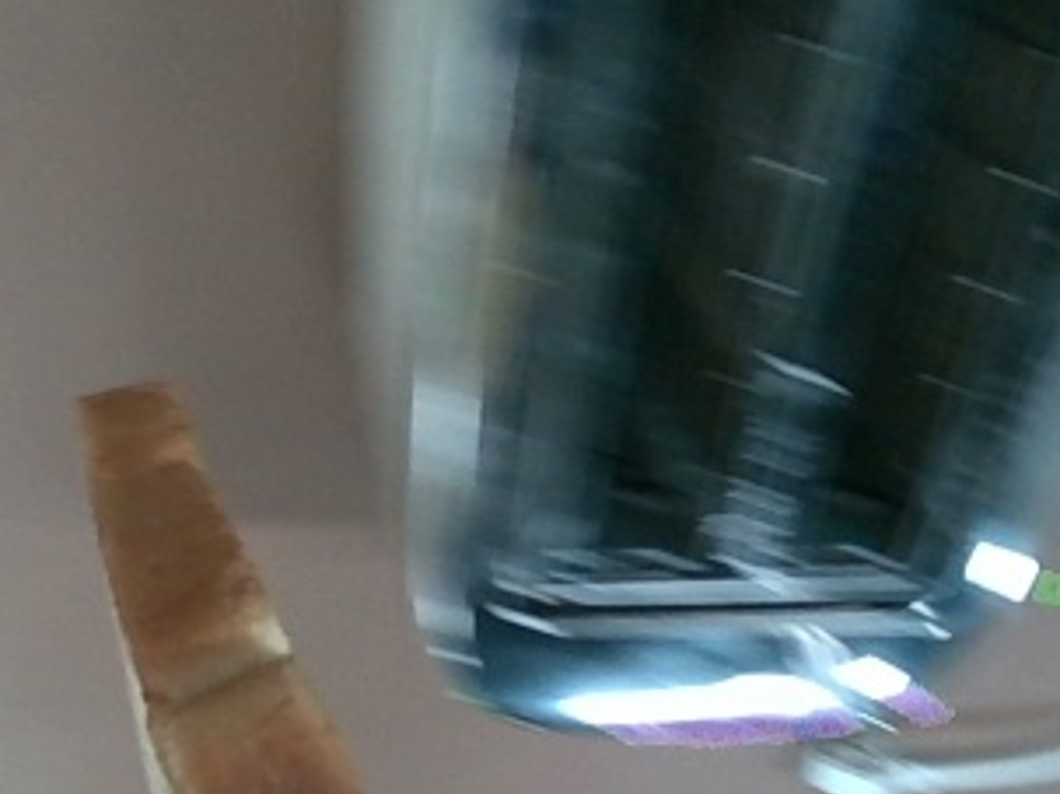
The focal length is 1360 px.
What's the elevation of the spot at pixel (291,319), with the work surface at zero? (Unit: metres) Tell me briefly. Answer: Its height is 0.000m.
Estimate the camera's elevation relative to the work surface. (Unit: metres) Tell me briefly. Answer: It's 0.425m up.
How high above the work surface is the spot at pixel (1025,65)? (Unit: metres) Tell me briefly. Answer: It's 0.159m up.
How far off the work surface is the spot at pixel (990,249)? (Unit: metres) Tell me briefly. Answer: It's 0.163m up.
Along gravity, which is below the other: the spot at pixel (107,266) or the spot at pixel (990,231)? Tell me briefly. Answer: It's the spot at pixel (107,266).
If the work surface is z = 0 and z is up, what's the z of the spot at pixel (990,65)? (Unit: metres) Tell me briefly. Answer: It's 0.150m up.
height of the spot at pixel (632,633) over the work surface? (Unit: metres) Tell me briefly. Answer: Its height is 0.178m.
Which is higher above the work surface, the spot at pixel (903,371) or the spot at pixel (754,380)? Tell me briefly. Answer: The spot at pixel (754,380) is higher.
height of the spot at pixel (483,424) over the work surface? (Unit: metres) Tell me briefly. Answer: Its height is 0.175m.
